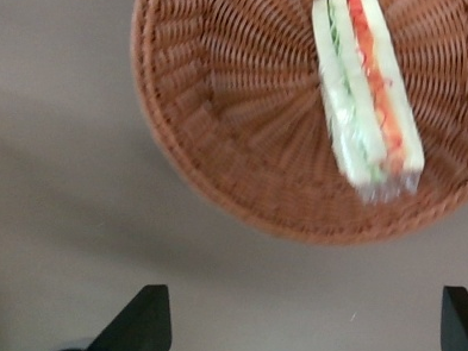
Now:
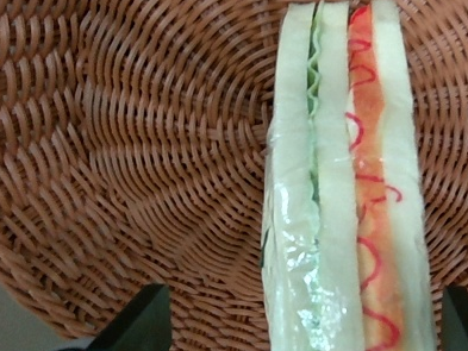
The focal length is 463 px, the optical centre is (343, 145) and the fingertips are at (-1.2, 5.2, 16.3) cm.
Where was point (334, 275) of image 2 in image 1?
[366, 123]
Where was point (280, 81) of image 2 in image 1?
[318, 42]
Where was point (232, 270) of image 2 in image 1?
[317, 166]
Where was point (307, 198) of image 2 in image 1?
[345, 93]
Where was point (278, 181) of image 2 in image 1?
[329, 90]
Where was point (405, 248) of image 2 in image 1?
[397, 105]
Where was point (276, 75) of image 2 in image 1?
[315, 39]
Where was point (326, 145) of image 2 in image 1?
[349, 67]
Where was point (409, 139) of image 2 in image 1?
[390, 54]
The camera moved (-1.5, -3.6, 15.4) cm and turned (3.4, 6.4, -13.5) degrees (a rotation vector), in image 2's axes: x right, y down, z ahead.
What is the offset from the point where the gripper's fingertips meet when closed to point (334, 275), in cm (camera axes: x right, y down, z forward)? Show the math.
In image 1: (366, 123)
Lens distortion: small
Corrected for the turn = (366, 123) rotated by (-3.4, -6.4, 13.5) degrees = (316, 150)
Disparity in y = 150 - 275 = -125 px
Pixels from centre = 150 - 145 = 5 px
Depth = (focal length * move down - pixels from centre * move ahead) / disparity = (463 * (-3.6) - 5 * 15.4) / (-125) = (-1666.8 - 77) / (-125) = -1743.8 / (-125) = 14.0 cm
Right of the camera = (x - centre x) * depth / focal length = (334 - 343) * 14.0 / 463 = -0.3 cm
Down from the camera = (y - centre y) * depth / focal length = (275 - 145) * 14.0 / 463 = 3.9 cm
Offset = (right, down, depth) - fingertips = (-0.3, 3.9, 14.0) - (-1.2, 5.2, 16.3) = (0.9, -1.3, -2.3) cm
Between the fingers? maybe
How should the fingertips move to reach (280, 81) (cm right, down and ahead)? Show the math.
In image 1: (318, 42)
Lens distortion: small, but the shift is too small to rely on once the turn is undone
Depth by eye: about 17.1 cm
Right of the camera = (x - centre x) * depth / focal length = (280 - 343) * 17.1 / 463 = -2.3 cm
Down from the camera = (y - centre y) * depth / focal length = (81 - 145) * 17.1 / 463 = -2.4 cm
Offset = (right, down, depth) - fingertips = (-2.3, -2.4, 17.1) - (-1.2, 5.2, 16.3) = (-1.1, -7.6, 0.8) cm
Between the fingers? no
